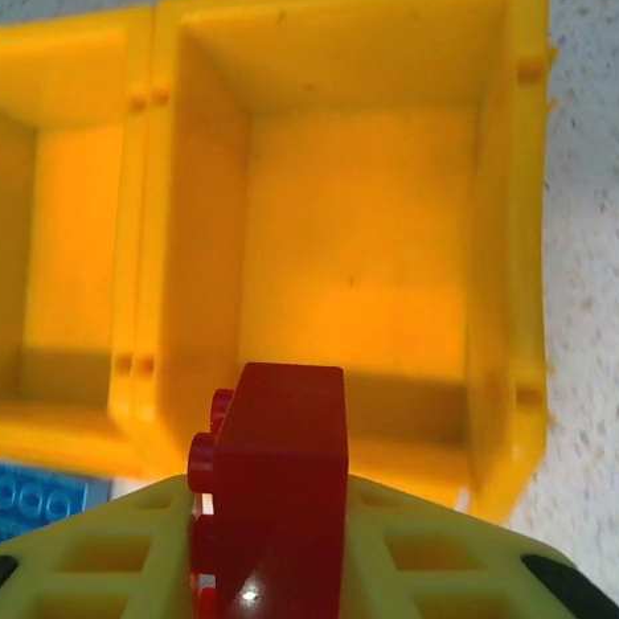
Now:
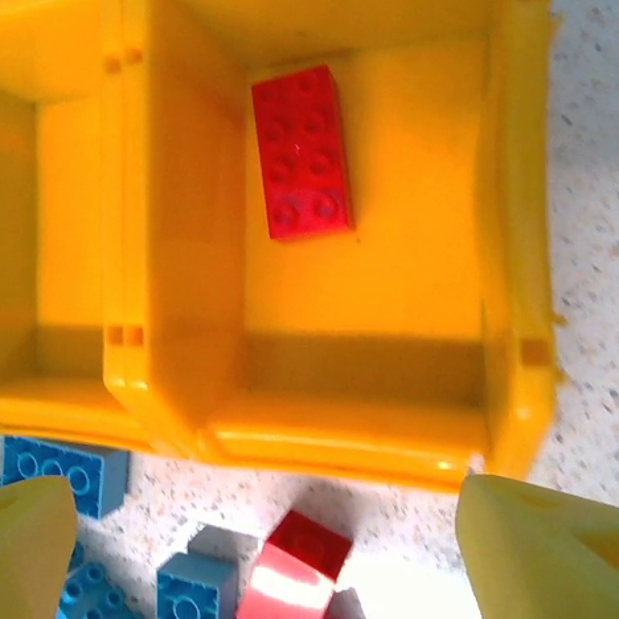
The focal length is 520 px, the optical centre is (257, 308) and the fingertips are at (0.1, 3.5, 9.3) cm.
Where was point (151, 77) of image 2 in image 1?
[175, 120]
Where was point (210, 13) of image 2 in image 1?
[229, 64]
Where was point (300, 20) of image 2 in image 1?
[310, 76]
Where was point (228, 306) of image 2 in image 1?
[225, 338]
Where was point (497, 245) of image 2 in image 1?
[492, 296]
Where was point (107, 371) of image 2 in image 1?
[112, 397]
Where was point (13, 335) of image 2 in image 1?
out of view
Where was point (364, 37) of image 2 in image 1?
[366, 96]
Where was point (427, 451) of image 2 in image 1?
[417, 487]
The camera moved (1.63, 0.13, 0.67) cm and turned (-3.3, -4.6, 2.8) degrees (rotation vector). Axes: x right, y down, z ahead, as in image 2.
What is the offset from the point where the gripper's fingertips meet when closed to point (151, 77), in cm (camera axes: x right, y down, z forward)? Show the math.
In image 1: (175, 120)
Lens distortion: small
With the camera's turn undone = (175, 120) rotated by (3.3, 4.6, -2.8) degrees = (206, 91)
Parallax in x = 206 − 151 = 55 px
Pixels from centre = 206 − 257 = -51 px
Depth = (focal length × move right − pixels from centre × move ahead) ÷ parallax = (520 × 1.63 − (-51) × 0.67) ÷ 55 = (847.6 − (-34.17)) ÷ 55 = 881.77 ÷ 55 = 16.0 cm
Right of the camera = (x − centre x) × depth ÷ focal length = (151 − 257) × 16.0 ÷ 520 = -3.3 cm
Down from the camera = (y − centre y) × depth ÷ focal length = (77 − 308) × 16.0 ÷ 520 = -7.1 cm
From the fingertips = (right, down, depth) − fingertips = (-3.3, -7.1, 16.0) − (0.1, 3.5, 9.3) = (-3.4, -10.6, 6.7) cm
Would closing now pinch that exact spot? no
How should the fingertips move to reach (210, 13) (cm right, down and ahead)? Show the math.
In image 1: (229, 64)
Lens distortion: small
With the camera's turn undone = (229, 64) rotated by (3.3, 4.6, -2.8) degrees = (258, 28)
Parallax in x = 258 − 210 = 48 px
Pixels from centre = 258 − 257 = 1 px
Depth = (focal length × move right − pixels from centre × move ahead) ÷ parallax = (520 × 1.63 − 1 × 0.67) ÷ 48 = (847.6 − 0.67) ÷ 48 = 846.93 ÷ 48 = 17.6 cm
Right of the camera = (x − centre x) × depth ÷ focal length = (210 − 257) × 17.6 ÷ 520 = -1.6 cm
Down from the camera = (y − centre y) × depth ÷ focal length = (13 − 308) × 17.6 ÷ 520 = -10.0 cm
From the fingertips = (right, down, depth) − fingertips = (-1.6, -10.0, 17.6) − (0.1, 3.5, 9.3) = (-1.7, -13.5, 8.3) cm
Would closing now pinch that exact spot? no
